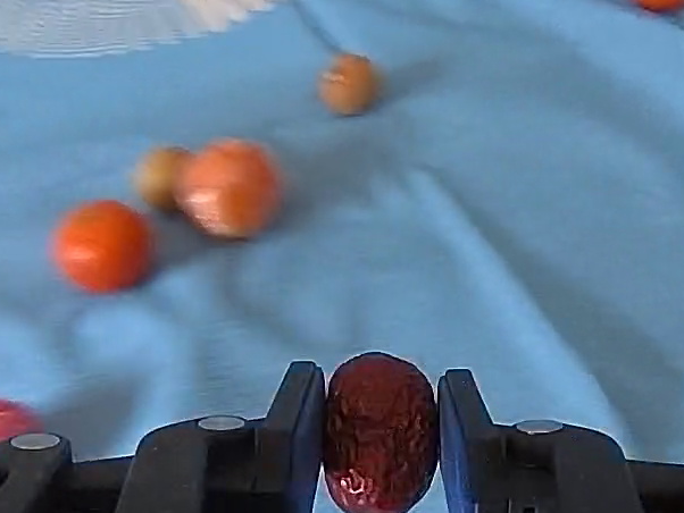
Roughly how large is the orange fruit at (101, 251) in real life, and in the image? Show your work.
Real size: about 3.4 cm
Opposite edges: (101, 201), (101, 292)
Apparent size = 292 - 201 = 91 px
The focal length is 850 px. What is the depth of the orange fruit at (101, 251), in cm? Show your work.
Depth = focal length * real size / apparent size = 850 * 3.4 / 91 = 31.8 cm
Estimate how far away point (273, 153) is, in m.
0.366
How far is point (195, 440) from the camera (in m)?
0.093
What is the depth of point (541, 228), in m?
0.319
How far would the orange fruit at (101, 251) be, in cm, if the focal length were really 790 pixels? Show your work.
Depth = focal length * real size / apparent size = 790 * 3.4 / 91 = 29.5 cm
